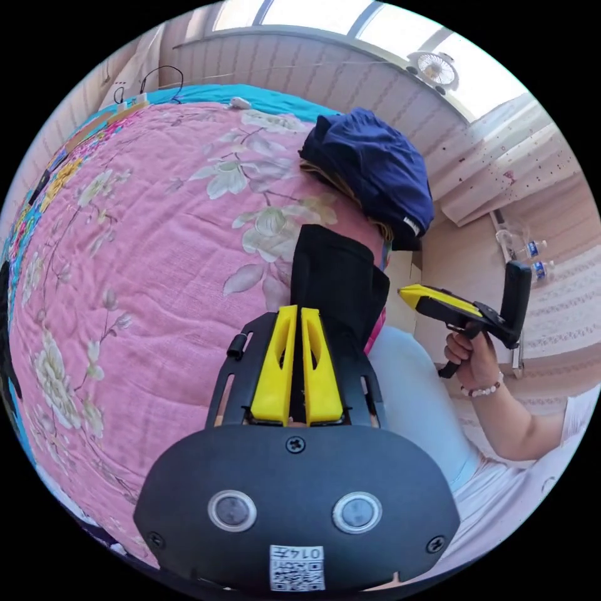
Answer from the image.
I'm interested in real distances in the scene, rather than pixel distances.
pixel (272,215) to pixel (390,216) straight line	16.7 cm
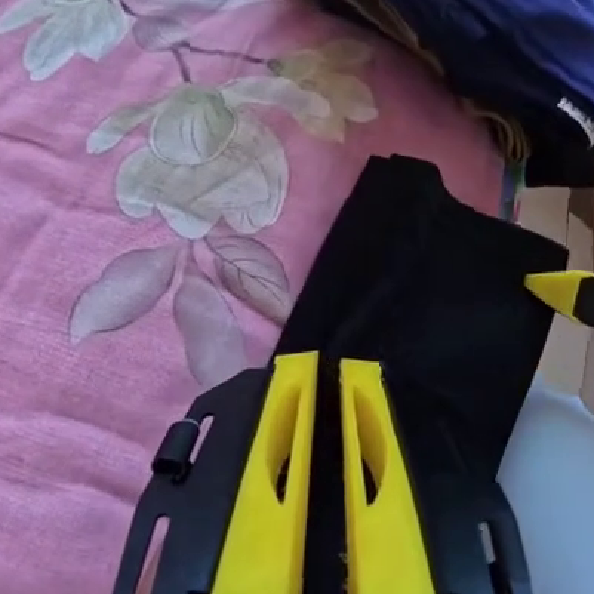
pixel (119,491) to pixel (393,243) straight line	16.0 cm
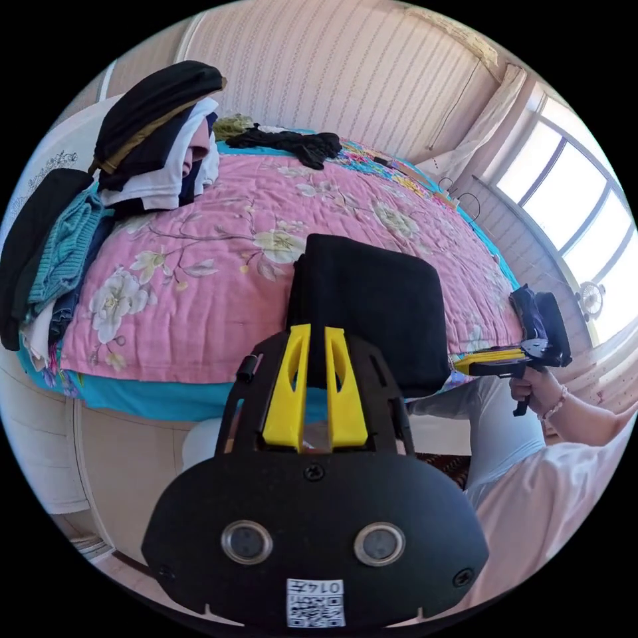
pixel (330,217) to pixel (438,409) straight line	72.2 cm
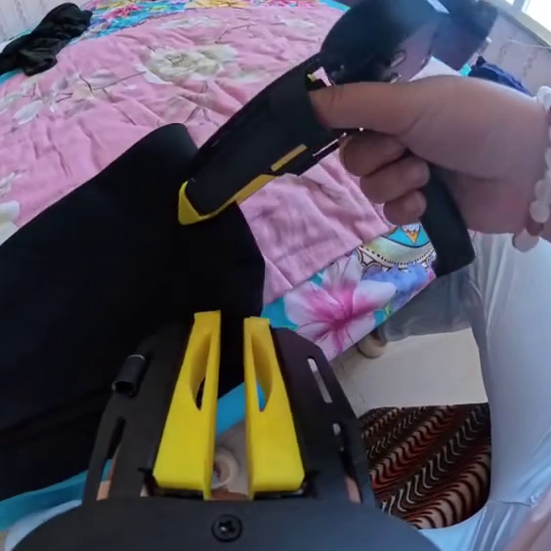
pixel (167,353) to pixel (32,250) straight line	15.9 cm
